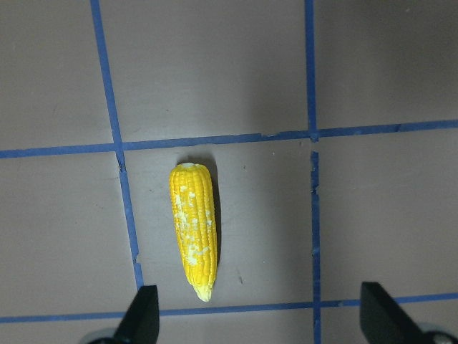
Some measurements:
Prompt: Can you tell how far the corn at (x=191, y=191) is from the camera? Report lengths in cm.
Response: It's about 36.8 centimetres away.

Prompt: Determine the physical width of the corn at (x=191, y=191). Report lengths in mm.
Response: Looks like 46 millimetres.

